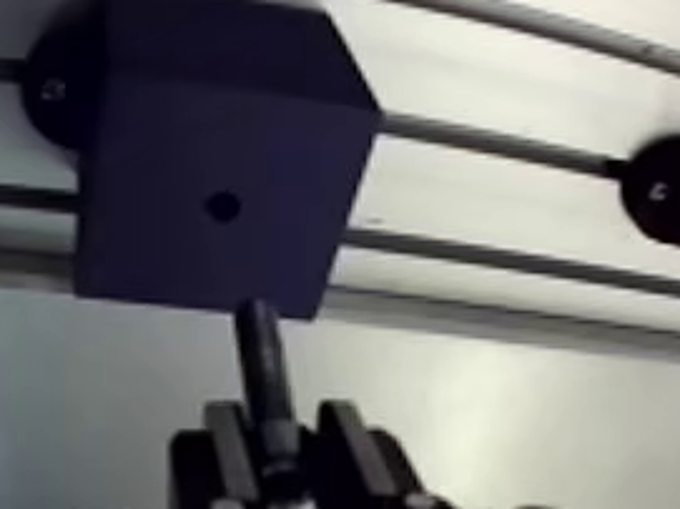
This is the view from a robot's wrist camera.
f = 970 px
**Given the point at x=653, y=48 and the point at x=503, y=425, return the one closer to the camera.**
The point at x=653, y=48, by the look of it.

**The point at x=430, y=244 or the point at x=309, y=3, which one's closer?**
The point at x=309, y=3 is nearer the lens.

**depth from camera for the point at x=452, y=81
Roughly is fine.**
Maybe 34 cm.

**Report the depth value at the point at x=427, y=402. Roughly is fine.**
About 42 cm from the camera.

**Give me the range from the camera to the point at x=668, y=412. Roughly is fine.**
Maybe 45 cm.

